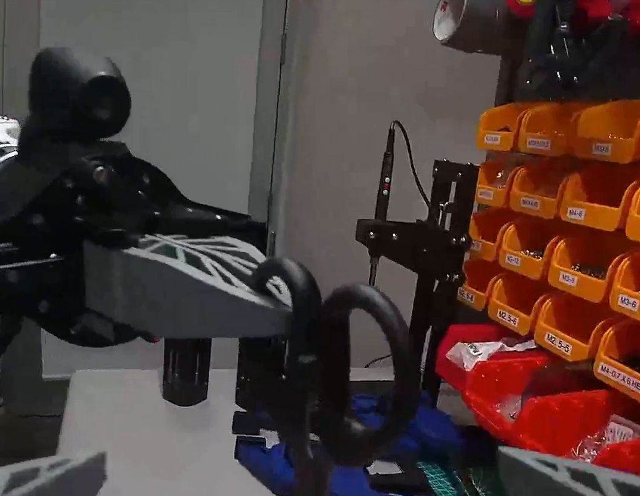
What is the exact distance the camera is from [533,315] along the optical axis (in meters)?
0.713

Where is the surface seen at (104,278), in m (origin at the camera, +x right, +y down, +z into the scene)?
(-0.072, 0.009, 0.193)

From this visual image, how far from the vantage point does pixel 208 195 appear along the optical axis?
7.869ft

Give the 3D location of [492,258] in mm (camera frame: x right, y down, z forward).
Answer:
(240, 12, 807)

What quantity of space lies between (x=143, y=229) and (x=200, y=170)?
2216mm

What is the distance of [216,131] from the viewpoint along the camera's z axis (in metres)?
2.364

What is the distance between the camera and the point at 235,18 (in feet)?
7.585

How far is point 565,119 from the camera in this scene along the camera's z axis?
73.0cm

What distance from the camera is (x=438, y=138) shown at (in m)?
1.359

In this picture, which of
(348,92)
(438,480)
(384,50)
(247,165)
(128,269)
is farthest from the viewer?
(247,165)

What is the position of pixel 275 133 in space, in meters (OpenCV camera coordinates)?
(-0.184, -0.480, 2.440)

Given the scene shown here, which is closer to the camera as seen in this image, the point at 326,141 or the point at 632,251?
the point at 632,251

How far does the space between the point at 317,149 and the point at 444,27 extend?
133.9cm

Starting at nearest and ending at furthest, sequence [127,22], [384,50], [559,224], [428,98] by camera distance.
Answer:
[559,224], [428,98], [384,50], [127,22]

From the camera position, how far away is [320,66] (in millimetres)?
2114

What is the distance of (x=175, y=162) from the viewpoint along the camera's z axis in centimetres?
233.4

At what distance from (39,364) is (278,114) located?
4.784 ft

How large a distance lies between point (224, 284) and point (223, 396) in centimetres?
70.9

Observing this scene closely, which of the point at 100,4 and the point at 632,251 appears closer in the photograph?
the point at 632,251

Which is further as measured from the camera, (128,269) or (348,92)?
(348,92)

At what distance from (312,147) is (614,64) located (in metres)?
1.502

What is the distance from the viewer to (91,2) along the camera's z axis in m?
2.131
